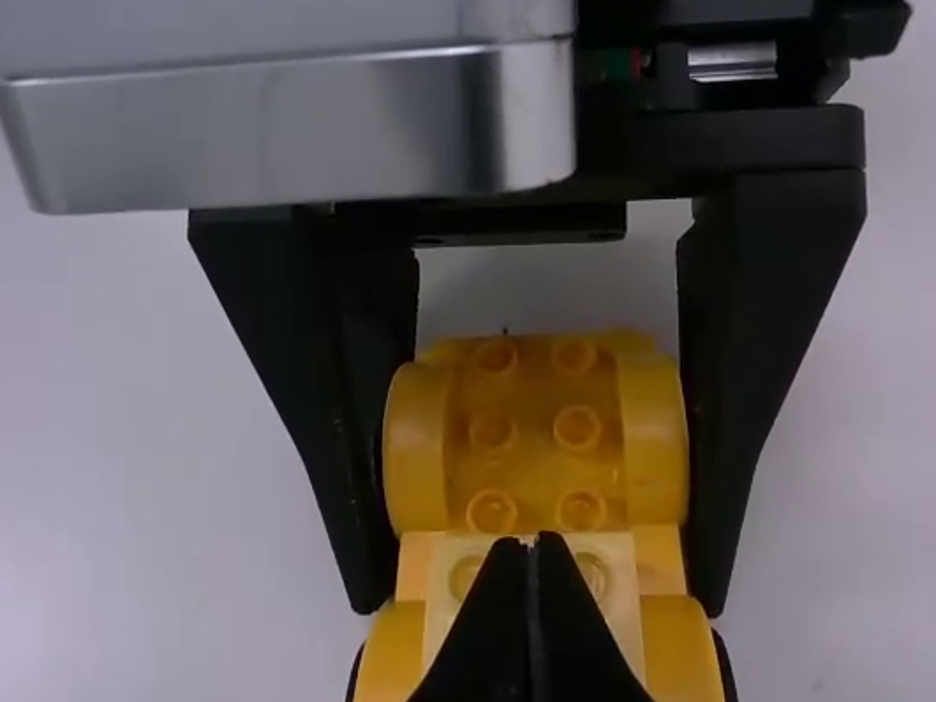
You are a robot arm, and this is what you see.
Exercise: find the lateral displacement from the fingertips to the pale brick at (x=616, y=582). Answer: right by 1.3 cm
